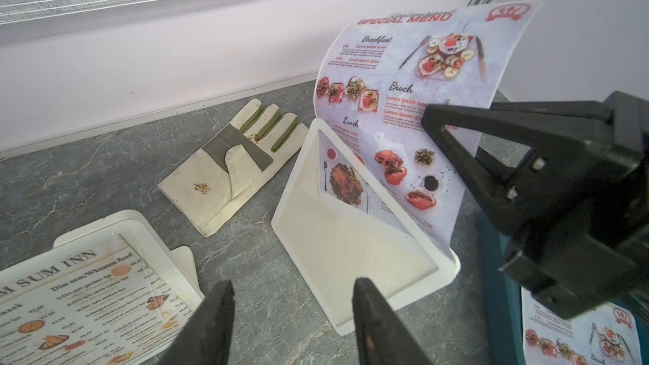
Prompt: Along the line the hand is pointing, how far ahead of the fingertips does the upright white plastic menu holder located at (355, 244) lie (metres)? Reply in plain English.
Response: That'd be 0.132 metres.

Prompt: How far is the upright white plastic menu holder displaced sideways from the gripper fingers (metres)? Reply in plain English.
Response: 0.069 metres right or so.

